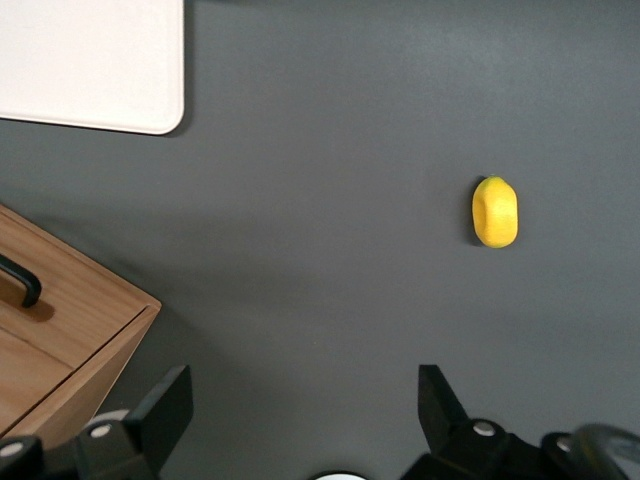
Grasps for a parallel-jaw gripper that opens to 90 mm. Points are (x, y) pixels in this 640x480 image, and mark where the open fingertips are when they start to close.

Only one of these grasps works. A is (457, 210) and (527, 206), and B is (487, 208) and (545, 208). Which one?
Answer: A

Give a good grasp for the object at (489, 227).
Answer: [[459, 214], [524, 208]]

